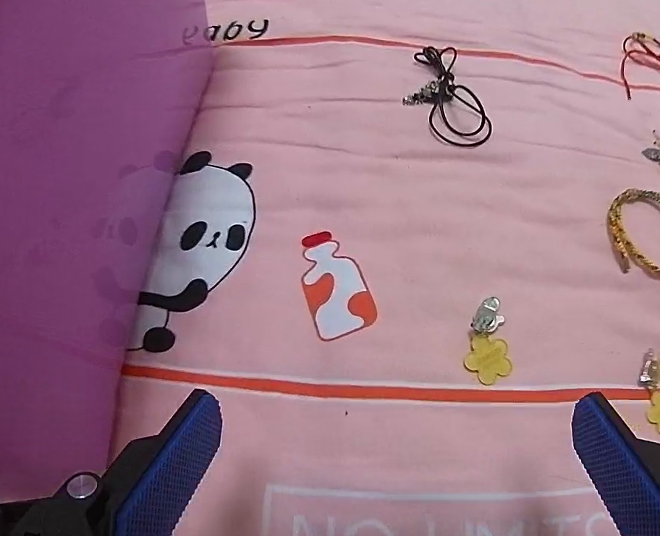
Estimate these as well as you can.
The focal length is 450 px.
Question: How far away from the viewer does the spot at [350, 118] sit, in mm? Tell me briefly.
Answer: Estimated at 252 millimeters.

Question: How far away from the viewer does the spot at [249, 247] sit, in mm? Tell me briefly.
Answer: Estimated at 211 millimeters.

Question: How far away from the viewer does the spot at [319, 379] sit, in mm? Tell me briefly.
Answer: Estimated at 176 millimeters.

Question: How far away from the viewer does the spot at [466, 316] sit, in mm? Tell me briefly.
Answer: Estimated at 182 millimeters.

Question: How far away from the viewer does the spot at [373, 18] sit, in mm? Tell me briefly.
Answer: Estimated at 313 millimeters.

